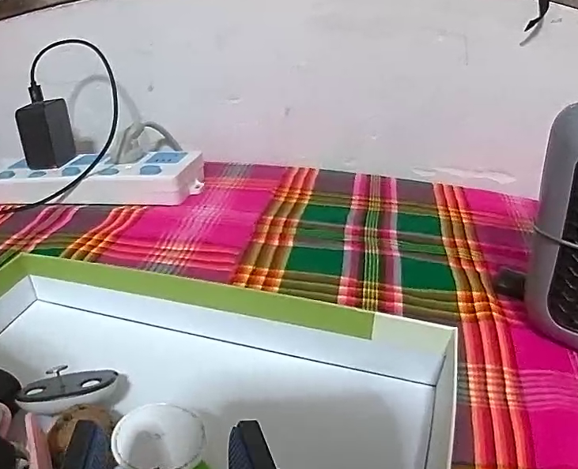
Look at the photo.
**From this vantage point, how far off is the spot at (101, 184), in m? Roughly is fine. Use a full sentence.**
The spot at (101, 184) appears at a camera distance of 0.41 meters.

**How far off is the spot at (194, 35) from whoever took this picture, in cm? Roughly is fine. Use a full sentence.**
The distance between the lens and the spot at (194, 35) is 46 centimeters.

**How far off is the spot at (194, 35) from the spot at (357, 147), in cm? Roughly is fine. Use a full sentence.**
Between the spot at (357, 147) and the spot at (194, 35), the distance is 19 centimeters.

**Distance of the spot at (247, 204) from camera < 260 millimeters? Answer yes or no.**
no

